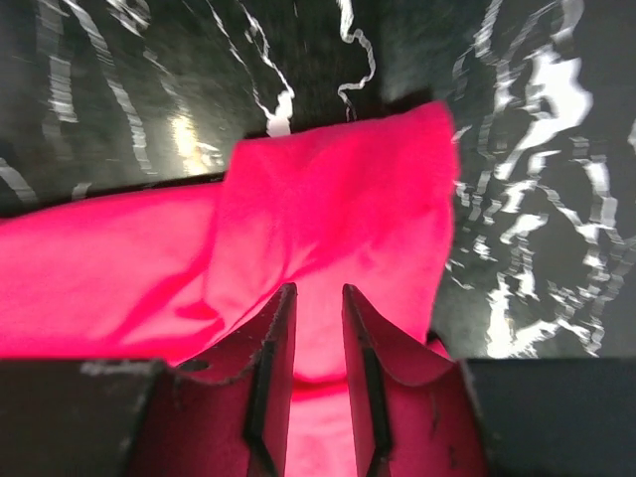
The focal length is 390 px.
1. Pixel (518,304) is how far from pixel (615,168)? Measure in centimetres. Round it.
9 centimetres
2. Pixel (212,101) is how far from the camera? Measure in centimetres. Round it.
18 centimetres
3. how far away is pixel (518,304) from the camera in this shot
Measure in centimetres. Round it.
23 centimetres
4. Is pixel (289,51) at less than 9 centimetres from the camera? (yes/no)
no
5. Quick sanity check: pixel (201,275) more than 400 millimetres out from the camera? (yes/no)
no
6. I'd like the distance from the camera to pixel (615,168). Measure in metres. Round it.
0.19 metres
